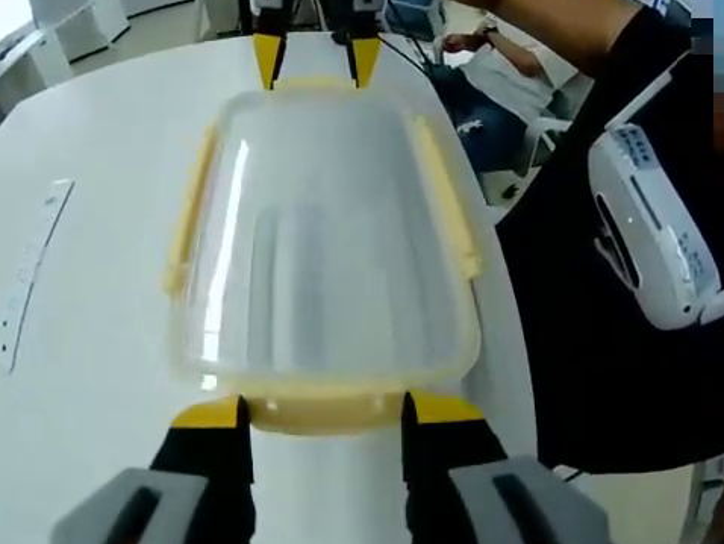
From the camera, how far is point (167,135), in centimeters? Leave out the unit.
36.4
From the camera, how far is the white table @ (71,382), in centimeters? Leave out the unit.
20.4
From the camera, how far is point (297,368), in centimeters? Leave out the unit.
19.3
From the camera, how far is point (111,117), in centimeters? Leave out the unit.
38.4
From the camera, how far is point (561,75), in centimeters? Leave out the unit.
75.1
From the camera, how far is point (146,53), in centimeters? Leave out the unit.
182.9
